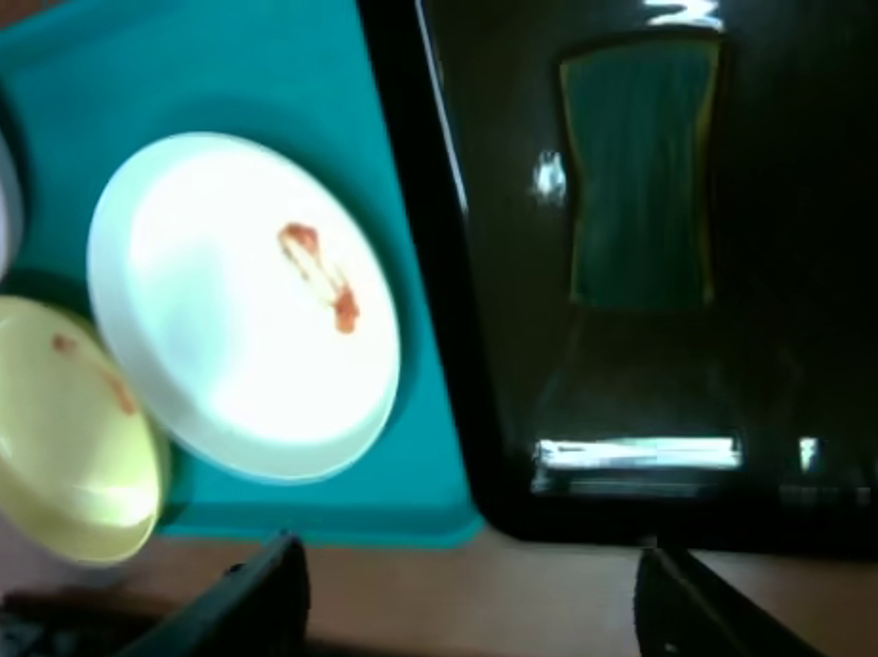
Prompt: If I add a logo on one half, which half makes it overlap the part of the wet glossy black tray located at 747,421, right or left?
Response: Right

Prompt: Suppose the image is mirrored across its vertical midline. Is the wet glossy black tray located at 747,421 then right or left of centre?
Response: Left

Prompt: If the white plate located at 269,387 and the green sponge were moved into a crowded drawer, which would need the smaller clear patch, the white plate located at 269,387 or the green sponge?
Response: The green sponge

